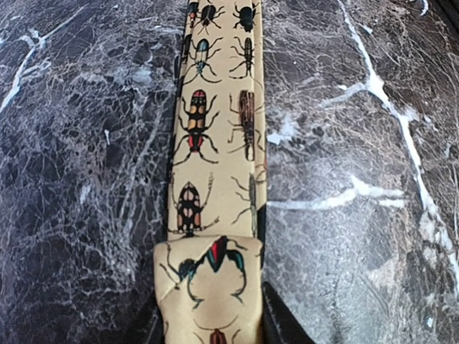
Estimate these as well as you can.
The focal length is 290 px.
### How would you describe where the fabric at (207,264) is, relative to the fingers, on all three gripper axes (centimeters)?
left: 0.2, up: 1.8, back: 0.1

